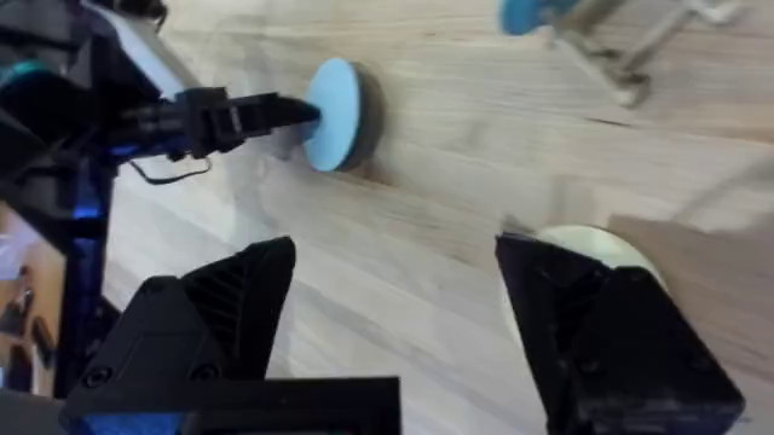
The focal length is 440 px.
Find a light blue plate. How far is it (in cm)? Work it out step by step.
Location: (334, 86)
Opposite edges: (331, 170), (334, 58)
Size in pixels = √((334 − 331)² + (170 − 58)²) = 112 px
True size ≈ 11.4 cm
Distance = focal length × true size ÷ size in pixels = 440 × 11.4 ÷ 112 = 44.8 cm
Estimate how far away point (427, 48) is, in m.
0.406
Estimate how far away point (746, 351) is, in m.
0.270
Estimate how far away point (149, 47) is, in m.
0.423
